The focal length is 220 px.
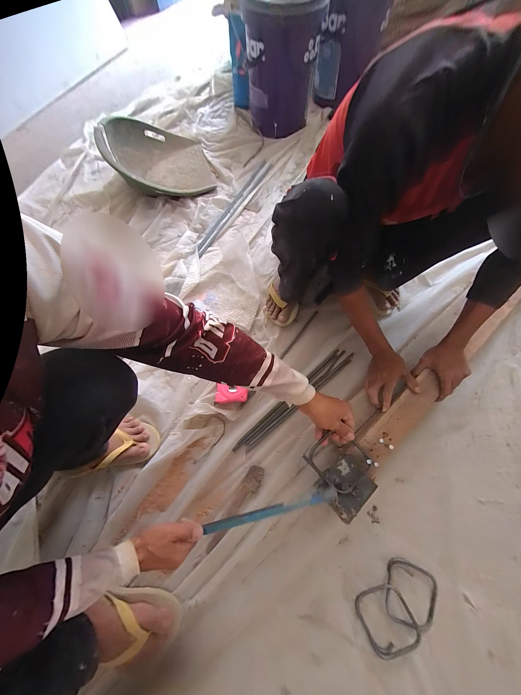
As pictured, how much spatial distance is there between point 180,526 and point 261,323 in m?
0.519

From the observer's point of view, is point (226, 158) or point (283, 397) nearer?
point (283, 397)

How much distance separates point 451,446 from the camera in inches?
21.40

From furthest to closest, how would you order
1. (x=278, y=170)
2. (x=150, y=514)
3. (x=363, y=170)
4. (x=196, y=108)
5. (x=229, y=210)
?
(x=196, y=108), (x=278, y=170), (x=229, y=210), (x=150, y=514), (x=363, y=170)

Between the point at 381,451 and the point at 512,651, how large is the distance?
41.1 centimetres

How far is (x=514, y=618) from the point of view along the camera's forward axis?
0.426m

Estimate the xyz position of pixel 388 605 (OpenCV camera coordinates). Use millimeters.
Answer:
(253, 512, 439)

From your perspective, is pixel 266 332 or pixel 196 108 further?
pixel 196 108

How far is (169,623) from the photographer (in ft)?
1.429

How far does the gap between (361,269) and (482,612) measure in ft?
2.523

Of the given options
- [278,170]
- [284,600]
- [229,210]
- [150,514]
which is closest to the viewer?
[284,600]

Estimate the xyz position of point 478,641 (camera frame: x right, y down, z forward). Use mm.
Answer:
(418, 563, 424)

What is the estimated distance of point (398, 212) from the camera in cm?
42.3

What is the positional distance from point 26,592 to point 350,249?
2.614 feet

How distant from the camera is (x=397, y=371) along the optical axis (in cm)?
52.5

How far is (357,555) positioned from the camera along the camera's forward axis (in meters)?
0.473

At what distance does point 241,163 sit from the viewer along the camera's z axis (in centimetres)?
95.1

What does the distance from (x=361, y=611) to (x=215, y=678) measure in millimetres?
302

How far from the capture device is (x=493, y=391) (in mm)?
574

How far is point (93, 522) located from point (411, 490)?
29.37 inches

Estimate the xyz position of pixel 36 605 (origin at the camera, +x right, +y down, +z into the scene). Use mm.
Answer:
(-283, 325, 279)

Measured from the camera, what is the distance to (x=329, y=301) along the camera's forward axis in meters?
0.691

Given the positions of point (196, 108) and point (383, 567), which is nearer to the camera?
point (383, 567)
